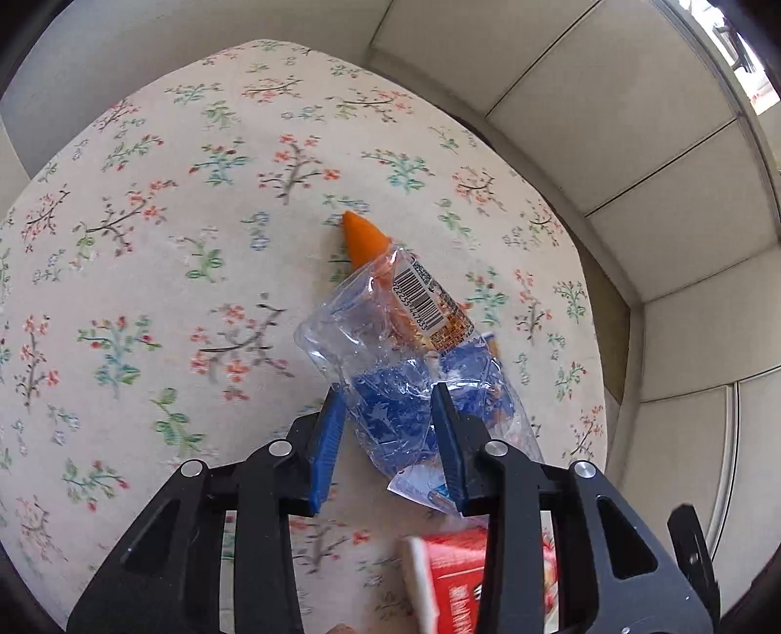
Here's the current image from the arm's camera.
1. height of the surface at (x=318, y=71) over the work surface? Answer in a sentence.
The surface at (x=318, y=71) is 0.0 cm above the work surface.
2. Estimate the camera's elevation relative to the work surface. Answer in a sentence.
The lens's height over the work surface is 15.4 cm.
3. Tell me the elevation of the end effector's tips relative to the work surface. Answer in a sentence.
To bring its tips level with the work surface, the hand must descend 2.9 cm.
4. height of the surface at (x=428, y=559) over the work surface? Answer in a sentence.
The surface at (x=428, y=559) is 2.9 cm above the work surface.
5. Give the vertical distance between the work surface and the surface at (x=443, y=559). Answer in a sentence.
The surface at (x=443, y=559) is 3.1 cm above the work surface.
